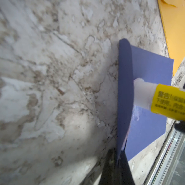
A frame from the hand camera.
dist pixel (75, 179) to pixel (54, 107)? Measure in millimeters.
54

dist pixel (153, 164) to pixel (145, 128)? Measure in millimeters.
77

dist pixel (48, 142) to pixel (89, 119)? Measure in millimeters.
28

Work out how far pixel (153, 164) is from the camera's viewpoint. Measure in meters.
0.143

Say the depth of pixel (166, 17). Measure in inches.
4.4

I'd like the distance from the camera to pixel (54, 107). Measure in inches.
2.6

